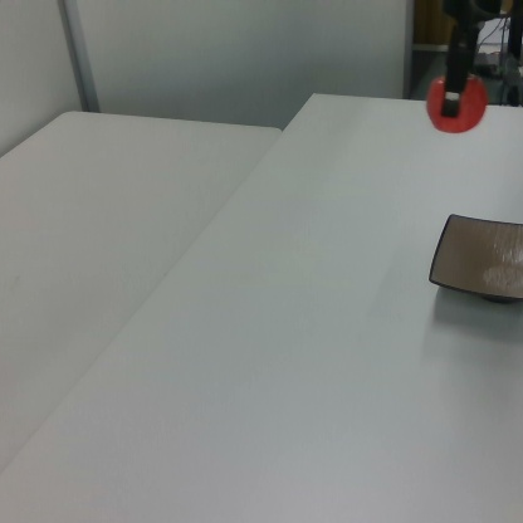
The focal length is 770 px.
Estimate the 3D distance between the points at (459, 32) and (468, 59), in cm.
4.0
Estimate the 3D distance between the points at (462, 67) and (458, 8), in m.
0.070
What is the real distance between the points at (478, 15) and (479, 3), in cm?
1.5
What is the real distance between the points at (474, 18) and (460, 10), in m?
0.019
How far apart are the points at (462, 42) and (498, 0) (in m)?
0.064
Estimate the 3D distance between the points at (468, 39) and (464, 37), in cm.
0.7
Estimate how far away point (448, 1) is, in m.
0.940
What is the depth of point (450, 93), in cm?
98.6
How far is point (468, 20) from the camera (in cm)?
93.4
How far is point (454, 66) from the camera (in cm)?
94.3
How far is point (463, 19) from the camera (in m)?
0.935
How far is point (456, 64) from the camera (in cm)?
94.1
